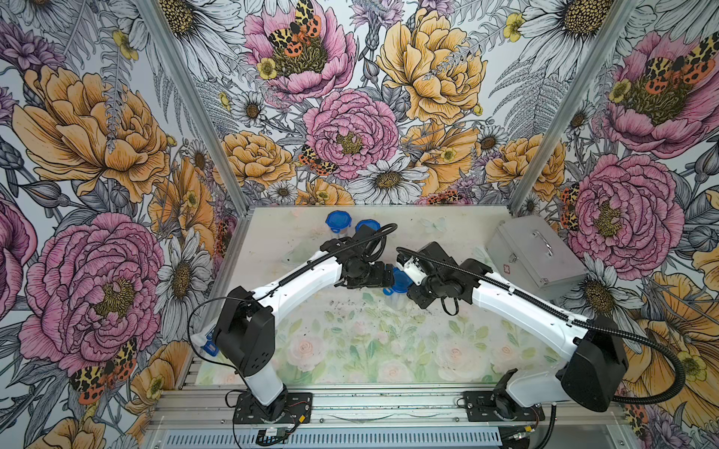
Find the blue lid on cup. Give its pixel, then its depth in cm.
(337, 220), 100.9 cm
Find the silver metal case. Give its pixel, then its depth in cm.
(528, 246), 91.4 cm
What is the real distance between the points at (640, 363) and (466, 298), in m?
0.533
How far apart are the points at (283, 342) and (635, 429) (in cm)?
95.8
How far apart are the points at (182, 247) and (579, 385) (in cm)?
101.0
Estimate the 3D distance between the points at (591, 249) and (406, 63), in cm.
78.4
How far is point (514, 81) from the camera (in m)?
0.884
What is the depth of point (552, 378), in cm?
50.9
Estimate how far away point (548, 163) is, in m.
1.048
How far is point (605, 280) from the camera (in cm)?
80.8
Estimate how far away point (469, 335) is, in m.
0.884
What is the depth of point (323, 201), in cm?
126.1
